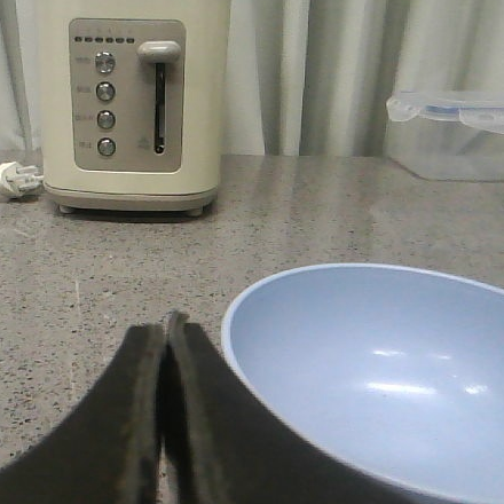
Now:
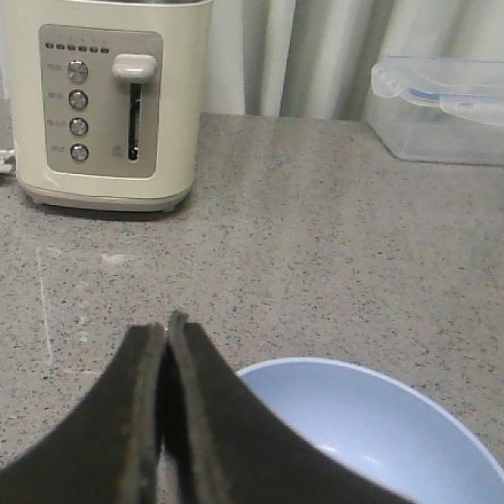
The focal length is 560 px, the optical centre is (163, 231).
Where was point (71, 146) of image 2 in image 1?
[98, 140]
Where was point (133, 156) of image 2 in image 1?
[159, 149]
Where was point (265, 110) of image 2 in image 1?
[285, 151]
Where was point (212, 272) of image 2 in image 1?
[245, 256]
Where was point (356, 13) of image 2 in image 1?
[366, 53]
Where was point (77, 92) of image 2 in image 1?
[104, 84]
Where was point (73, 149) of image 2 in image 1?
[101, 144]
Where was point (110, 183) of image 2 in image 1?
[137, 179]
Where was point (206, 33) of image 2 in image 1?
[226, 28]
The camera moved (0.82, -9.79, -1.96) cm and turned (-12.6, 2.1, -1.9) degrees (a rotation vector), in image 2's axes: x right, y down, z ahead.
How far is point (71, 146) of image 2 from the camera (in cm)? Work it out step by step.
In image 1: (98, 140)
Lens distortion: small
Without the rotation = (98, 140) rotated by (12.6, -2.1, 1.9) degrees = (78, 3)
Shift in y = 3 − 146 = -143 px
Pixels from centre = 3 − 231 = -228 px
Depth = (focal length × move down − pixels from centre × move ahead) ÷ shift = (560 × (-9.79) − (-228) × (-1.96)) ÷ (-143) = (-5482.4 − 446.88) ÷ (-143) = -5929.28 ÷ (-143) = 41.5 cm
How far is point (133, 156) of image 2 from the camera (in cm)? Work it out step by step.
In image 1: (159, 149)
Lens distortion: small
Without the rotation = (159, 149) rotated by (12.6, -2.1, 1.9) degrees = (143, 16)
Shift in y = 16 − 156 = -140 px
Pixels from centre = 16 − 231 = -215 px
Depth = (focal length × move down − pixels from centre × move ahead) ÷ shift = (560 × (-9.79) − (-215) × (-1.96)) ÷ (-140) = (-5482.4 − 421.4) ÷ (-140) = -5903.8 ÷ (-140) = 42.2 cm
